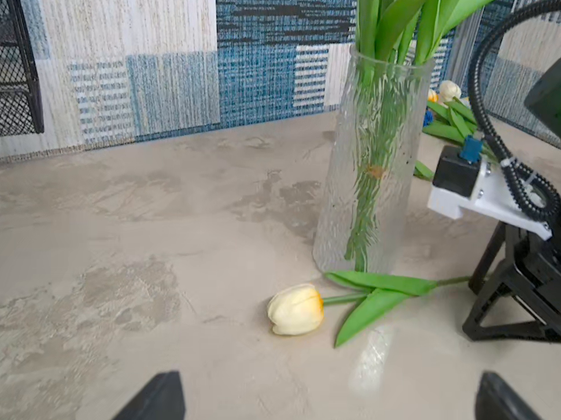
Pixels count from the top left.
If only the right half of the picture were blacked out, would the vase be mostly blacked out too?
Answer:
Yes.
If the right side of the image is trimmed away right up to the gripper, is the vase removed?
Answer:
Yes.
